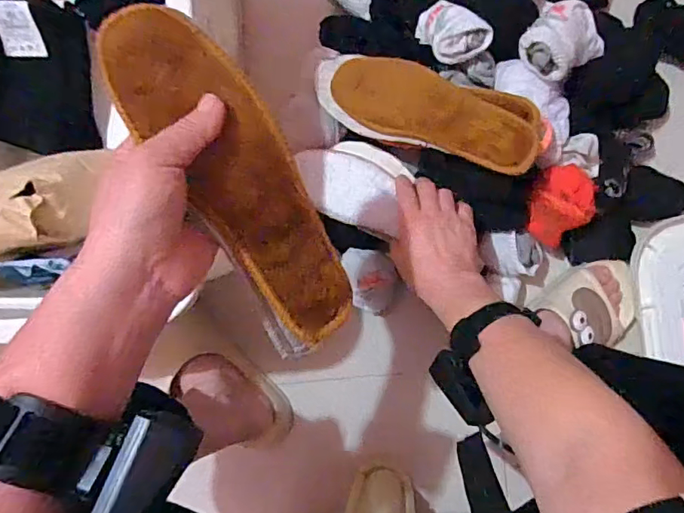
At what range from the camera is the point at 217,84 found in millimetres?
318

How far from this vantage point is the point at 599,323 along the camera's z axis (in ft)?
1.886

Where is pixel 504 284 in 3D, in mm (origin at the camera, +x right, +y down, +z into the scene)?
(198, 34, 604)

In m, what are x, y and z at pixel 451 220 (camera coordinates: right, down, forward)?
(0.113, -0.036, 0.516)

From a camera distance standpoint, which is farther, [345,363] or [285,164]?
[345,363]

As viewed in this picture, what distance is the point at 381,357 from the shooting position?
0.673 m

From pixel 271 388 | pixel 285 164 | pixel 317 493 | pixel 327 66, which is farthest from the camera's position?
pixel 317 493

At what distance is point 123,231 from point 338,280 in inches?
5.80

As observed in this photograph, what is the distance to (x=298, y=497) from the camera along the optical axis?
72.8 cm

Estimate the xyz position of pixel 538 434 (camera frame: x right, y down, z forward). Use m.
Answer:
(0.125, 0.113, 0.312)

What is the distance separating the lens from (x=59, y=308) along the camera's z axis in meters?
0.265

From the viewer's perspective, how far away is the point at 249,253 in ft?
1.096

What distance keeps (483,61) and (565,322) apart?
1.037 ft

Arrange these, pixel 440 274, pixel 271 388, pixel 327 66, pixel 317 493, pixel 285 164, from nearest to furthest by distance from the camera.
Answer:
pixel 285 164, pixel 440 274, pixel 327 66, pixel 271 388, pixel 317 493

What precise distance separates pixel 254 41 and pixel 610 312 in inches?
21.51

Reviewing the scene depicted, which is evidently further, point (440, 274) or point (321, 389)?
point (321, 389)

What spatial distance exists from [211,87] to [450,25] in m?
0.339

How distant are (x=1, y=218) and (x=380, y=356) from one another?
0.425 metres

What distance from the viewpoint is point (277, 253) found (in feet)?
1.119

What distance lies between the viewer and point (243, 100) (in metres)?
0.325

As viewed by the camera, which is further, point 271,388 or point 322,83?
point 271,388

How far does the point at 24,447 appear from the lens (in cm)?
25.1

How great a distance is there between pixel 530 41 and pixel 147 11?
0.385m
